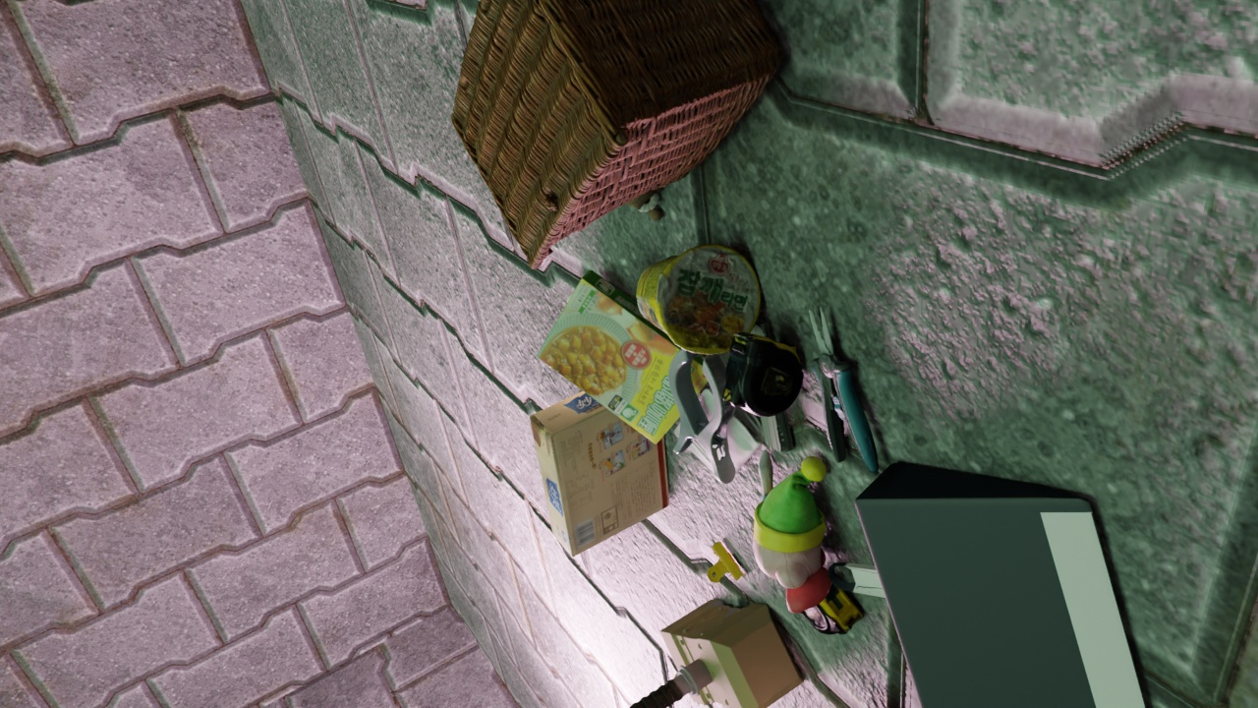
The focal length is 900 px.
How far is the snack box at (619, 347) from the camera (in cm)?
96.4
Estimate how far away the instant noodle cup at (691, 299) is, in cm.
84.2
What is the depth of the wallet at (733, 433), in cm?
95.4
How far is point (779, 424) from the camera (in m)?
0.847
